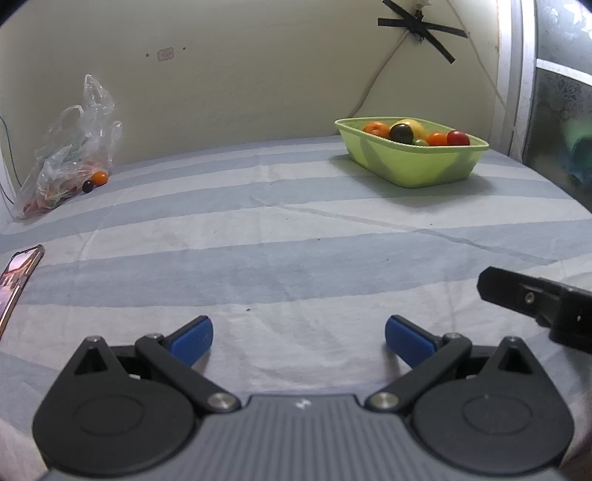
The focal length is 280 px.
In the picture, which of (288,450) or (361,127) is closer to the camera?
(288,450)

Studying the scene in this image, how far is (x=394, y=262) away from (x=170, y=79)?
512mm

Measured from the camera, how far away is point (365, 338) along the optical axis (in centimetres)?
14.8

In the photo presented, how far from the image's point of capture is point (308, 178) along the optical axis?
0.314 m

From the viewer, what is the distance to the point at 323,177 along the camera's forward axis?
1.031 ft

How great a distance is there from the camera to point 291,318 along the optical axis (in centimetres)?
16.2

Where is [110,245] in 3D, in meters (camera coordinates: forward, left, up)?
(0.232, 0.197, 0.010)

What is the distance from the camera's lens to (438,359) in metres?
0.072

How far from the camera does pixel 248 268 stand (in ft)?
0.649

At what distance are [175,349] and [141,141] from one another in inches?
21.25

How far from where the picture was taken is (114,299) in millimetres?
176

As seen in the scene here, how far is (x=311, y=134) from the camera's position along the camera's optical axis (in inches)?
20.44

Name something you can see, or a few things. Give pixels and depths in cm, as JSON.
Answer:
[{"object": "dark round fruit", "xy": [403, 132], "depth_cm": 27.1}, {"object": "light green basket", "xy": [414, 162], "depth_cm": 25.6}, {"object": "small orange fruit", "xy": [437, 139], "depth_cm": 29.0}]

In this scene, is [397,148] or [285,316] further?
[397,148]

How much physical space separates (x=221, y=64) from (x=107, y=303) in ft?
1.495

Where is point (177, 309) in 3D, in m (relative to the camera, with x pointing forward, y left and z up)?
(0.169, 0.084, -0.037)

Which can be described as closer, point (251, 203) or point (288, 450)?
point (288, 450)

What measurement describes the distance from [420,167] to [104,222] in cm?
37.1
